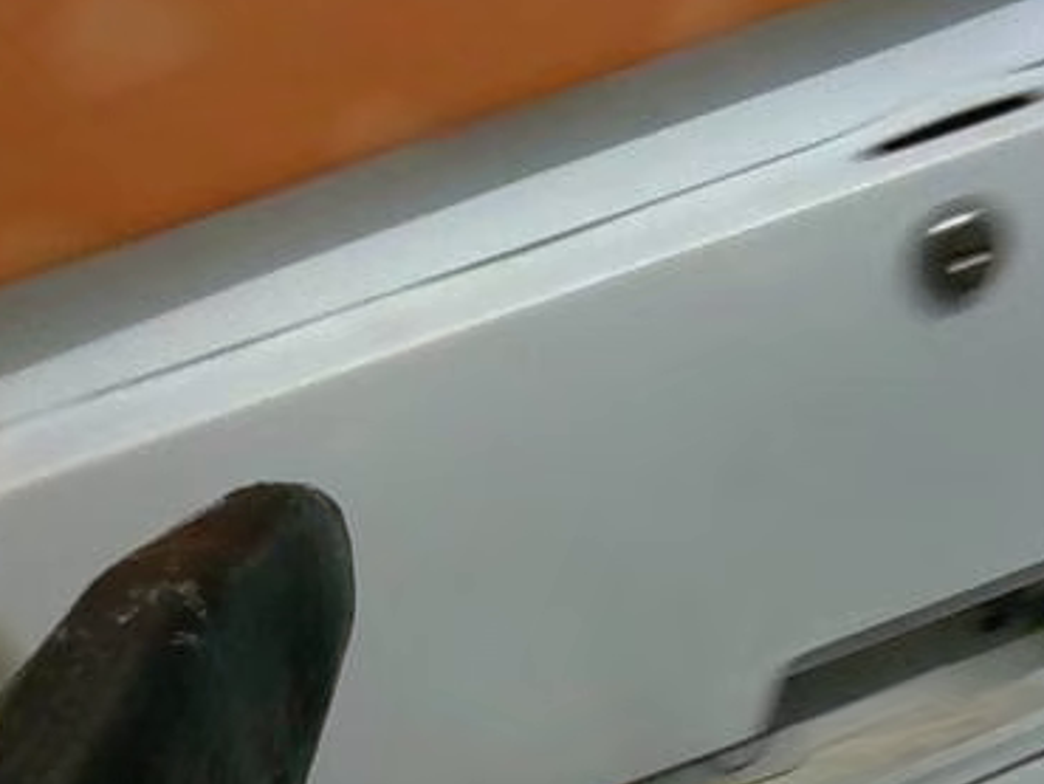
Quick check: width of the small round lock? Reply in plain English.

The small round lock measures 1.9 cm across.

